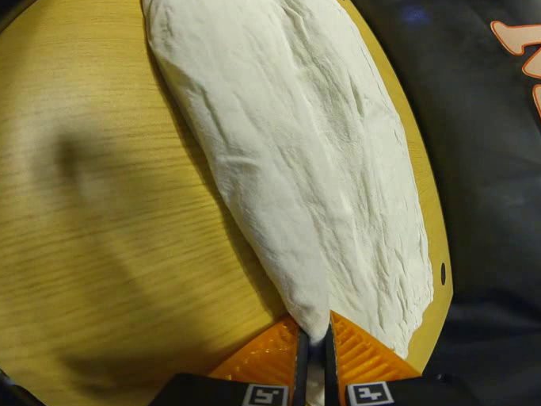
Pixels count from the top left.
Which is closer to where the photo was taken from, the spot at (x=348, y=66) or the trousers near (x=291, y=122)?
trousers near (x=291, y=122)

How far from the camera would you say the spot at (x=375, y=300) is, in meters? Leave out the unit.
0.190

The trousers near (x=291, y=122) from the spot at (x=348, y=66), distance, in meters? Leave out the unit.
0.125

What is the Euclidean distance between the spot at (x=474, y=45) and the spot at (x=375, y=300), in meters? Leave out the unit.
0.720

